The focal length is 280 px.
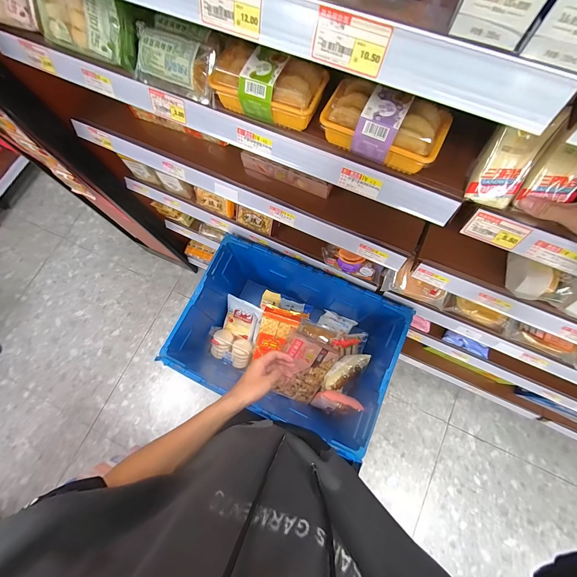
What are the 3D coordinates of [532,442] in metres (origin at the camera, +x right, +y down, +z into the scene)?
(1.217, 0.766, 1.388)

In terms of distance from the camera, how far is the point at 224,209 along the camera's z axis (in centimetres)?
83.8

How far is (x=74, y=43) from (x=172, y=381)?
4.591 feet

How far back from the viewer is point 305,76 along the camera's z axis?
0.38 meters

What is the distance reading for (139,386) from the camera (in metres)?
1.48

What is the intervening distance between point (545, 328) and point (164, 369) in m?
1.56

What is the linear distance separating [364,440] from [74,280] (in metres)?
1.85

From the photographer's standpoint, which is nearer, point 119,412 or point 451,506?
point 451,506

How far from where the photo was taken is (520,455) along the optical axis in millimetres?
1346

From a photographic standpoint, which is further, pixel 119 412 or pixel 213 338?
pixel 119 412

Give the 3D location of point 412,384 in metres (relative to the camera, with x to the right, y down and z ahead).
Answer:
(0.645, 0.498, 1.442)

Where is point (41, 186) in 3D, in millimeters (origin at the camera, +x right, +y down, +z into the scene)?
(-1828, -752, 2057)

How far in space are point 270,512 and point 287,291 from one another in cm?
83.9

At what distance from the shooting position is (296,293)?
1.06m

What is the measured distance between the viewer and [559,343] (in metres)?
0.68

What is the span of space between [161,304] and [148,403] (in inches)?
21.12

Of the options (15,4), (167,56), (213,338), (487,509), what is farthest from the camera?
(487,509)

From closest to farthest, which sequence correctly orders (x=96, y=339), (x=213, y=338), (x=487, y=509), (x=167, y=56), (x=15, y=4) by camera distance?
(x=167, y=56)
(x=15, y=4)
(x=213, y=338)
(x=487, y=509)
(x=96, y=339)

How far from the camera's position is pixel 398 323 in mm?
800

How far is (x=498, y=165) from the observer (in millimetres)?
345

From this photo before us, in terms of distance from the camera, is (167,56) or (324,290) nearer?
(167,56)

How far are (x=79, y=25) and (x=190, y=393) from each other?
145.0 cm

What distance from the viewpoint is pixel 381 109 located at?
34.4 centimetres
